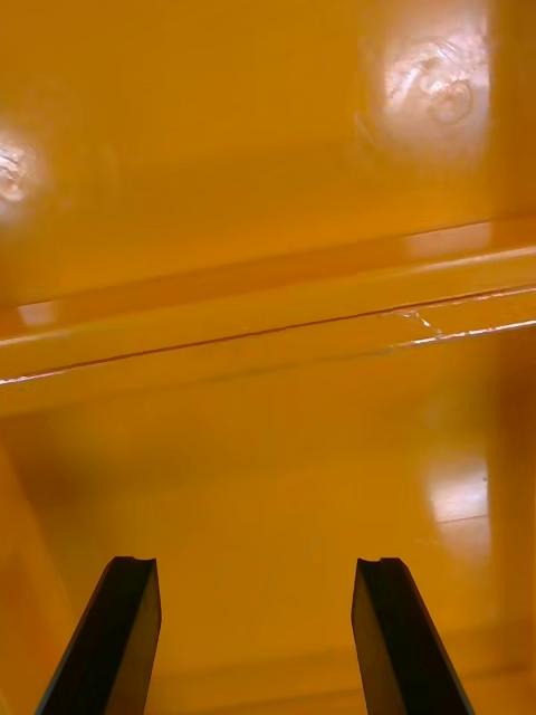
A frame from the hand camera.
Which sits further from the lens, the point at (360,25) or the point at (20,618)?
the point at (20,618)
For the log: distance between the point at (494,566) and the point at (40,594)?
approximately 11.1 inches
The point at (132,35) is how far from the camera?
approximately 7.4 inches
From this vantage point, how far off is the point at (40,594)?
approximately 10.2 inches
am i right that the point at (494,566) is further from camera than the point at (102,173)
yes
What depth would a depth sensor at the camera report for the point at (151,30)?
approximately 7.4 inches
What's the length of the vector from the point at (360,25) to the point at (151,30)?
approximately 3.6 inches
